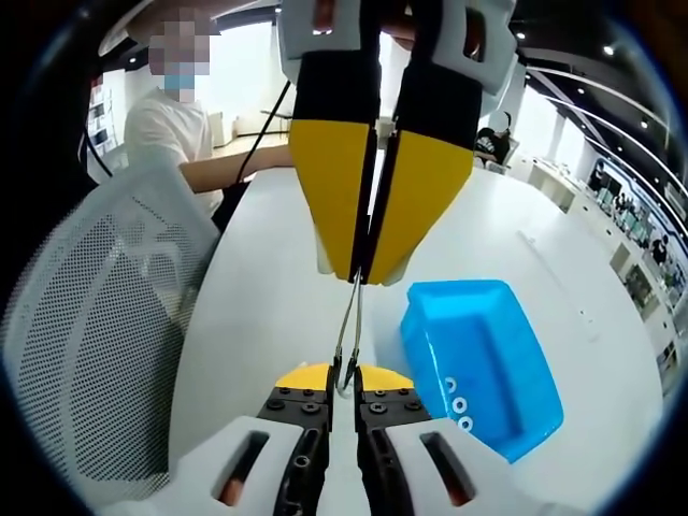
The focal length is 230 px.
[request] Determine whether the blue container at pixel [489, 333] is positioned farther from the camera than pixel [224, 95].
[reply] no
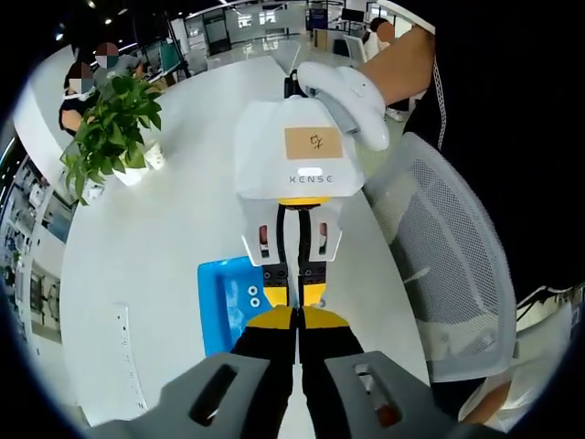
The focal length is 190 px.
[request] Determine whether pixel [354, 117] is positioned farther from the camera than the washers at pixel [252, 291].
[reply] no
